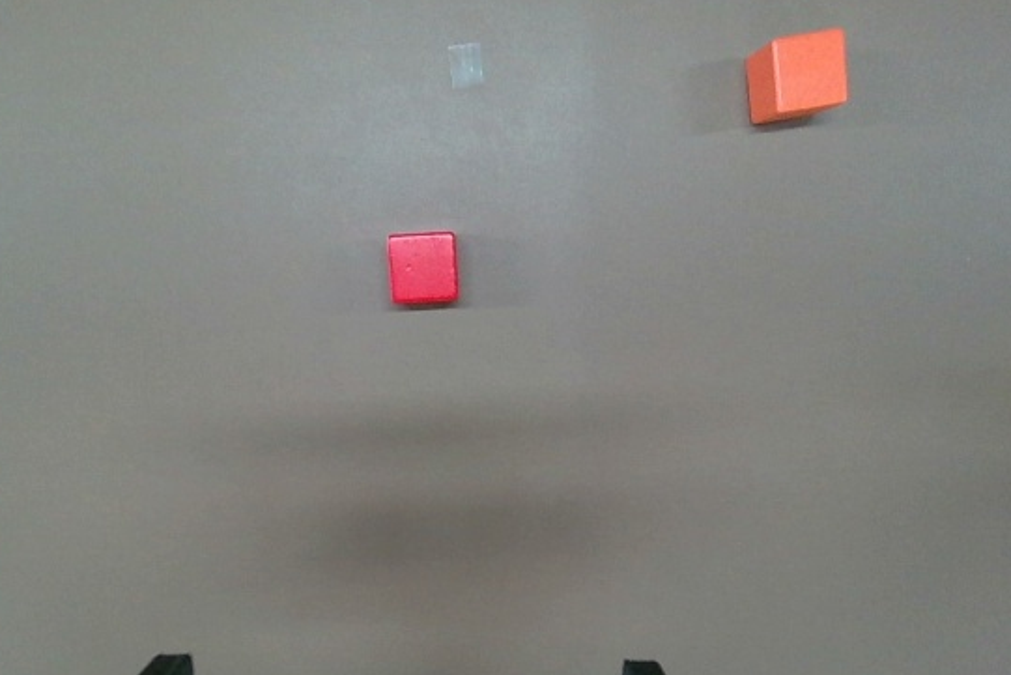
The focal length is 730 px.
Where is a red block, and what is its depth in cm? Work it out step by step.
Location: (423, 262)
Endpoints: (420, 234), (425, 303)
Apparent size = √((425 − 420)² + (303 − 234)²) = 69 px
True size ≈ 5.0 cm
Depth = focal length × true size / apparent size = 730 × 5.0 / 69 = 52.9 cm
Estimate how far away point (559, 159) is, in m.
0.55
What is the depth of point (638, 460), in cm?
60.2
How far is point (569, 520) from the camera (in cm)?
61.3
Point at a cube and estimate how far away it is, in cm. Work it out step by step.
Location: (797, 75)
Endpoints: (790, 35), (804, 114)
Apparent size = √((804 − 790)² + (114 − 35)²) = 80 px
True size ≈ 5.4 cm
Depth = focal length × true size / apparent size = 730 × 5.4 / 80 = 49.3 cm
